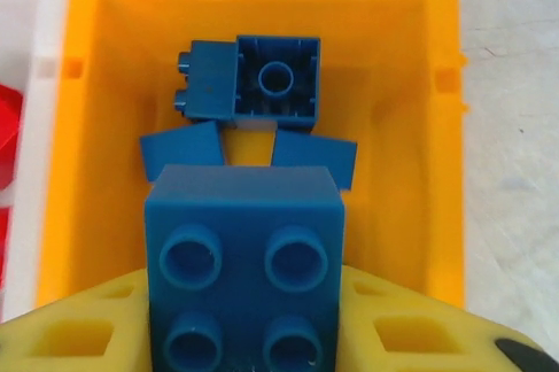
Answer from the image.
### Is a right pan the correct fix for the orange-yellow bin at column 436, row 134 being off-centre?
yes

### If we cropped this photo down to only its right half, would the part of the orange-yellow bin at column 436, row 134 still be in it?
yes

